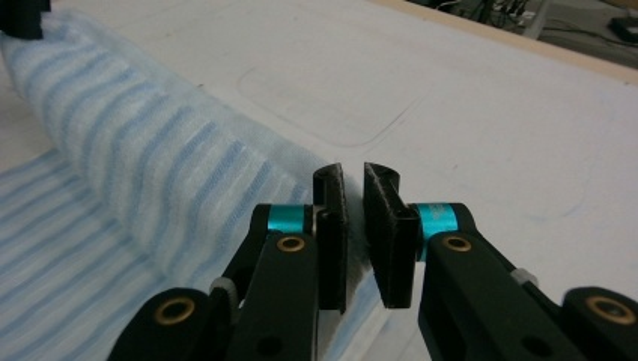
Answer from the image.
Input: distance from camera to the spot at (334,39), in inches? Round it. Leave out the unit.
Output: 14
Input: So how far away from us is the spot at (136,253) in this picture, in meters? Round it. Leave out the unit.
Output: 0.19
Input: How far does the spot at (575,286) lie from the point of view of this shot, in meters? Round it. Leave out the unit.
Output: 0.17
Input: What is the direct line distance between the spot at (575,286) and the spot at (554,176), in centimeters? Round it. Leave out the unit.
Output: 8
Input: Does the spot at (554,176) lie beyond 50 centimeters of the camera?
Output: no
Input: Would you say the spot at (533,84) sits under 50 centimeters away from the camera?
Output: yes
